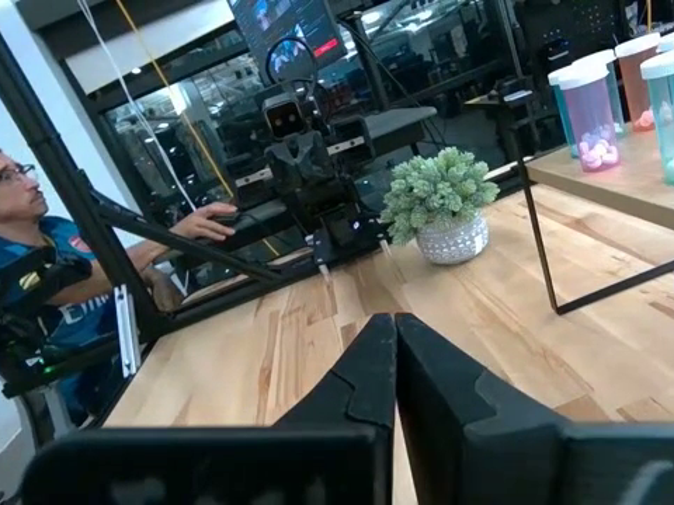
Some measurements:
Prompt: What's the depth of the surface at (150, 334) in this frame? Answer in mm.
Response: 772 mm.

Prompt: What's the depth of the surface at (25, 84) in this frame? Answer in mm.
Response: 654 mm.

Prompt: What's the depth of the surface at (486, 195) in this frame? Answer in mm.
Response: 538 mm.

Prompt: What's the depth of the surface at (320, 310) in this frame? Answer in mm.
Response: 622 mm.

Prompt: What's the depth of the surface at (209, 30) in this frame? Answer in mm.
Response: 3246 mm.

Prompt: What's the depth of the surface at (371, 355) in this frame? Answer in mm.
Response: 80 mm.

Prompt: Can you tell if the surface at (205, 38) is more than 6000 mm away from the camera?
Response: No.

